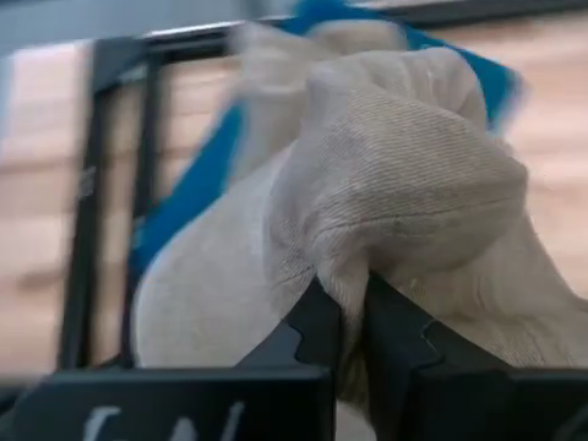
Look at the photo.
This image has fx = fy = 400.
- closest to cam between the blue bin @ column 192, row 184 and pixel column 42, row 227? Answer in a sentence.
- Comparing the blue bin @ column 192, row 184 with pixel column 42, row 227, the nearer to the camera is the blue bin @ column 192, row 184.
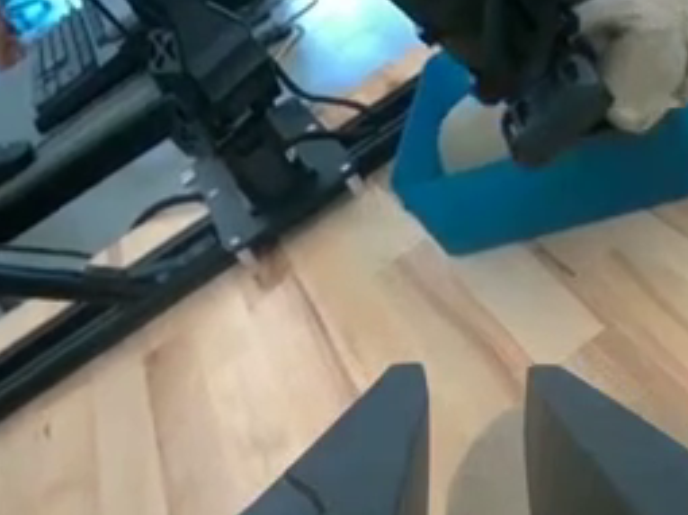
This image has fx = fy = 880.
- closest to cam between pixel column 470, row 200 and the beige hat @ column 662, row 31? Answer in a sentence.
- Comparing pixel column 470, row 200 with the beige hat @ column 662, row 31, the nearer to the camera is the beige hat @ column 662, row 31.
